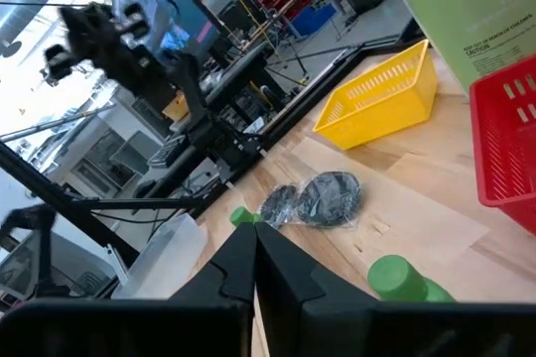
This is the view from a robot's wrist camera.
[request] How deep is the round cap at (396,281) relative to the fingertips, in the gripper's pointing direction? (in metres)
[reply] Looks like 0.033 m.
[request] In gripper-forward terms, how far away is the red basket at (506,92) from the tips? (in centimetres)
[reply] About 18.7 cm, forward only.
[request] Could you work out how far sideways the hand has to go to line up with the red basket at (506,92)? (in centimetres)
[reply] 23.1 cm to the right, approximately.
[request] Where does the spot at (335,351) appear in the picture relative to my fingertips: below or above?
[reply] The spot at (335,351) appears below the fingertips in the picture.
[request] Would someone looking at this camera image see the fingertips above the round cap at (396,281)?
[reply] Yes.
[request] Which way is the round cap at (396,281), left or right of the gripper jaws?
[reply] right
